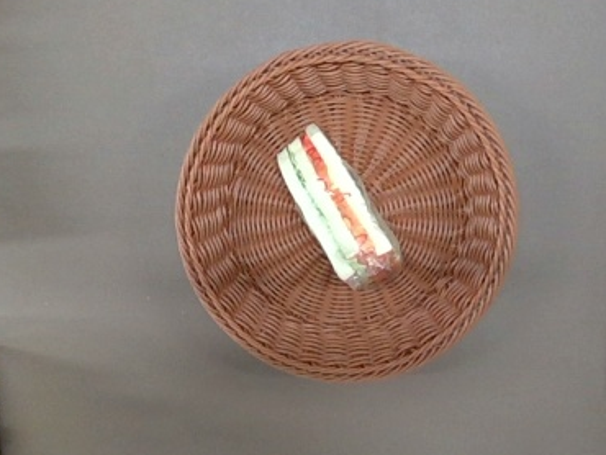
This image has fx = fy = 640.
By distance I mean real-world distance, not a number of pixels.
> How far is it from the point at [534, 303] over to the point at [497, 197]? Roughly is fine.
~13 cm
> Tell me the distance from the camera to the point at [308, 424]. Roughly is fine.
Roughly 64 cm from the viewpoint.
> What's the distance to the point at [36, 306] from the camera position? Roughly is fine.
Estimated at 64 cm.
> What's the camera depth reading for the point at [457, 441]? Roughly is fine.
I'd estimate 63 cm.
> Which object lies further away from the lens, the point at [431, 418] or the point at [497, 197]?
It's the point at [431, 418].
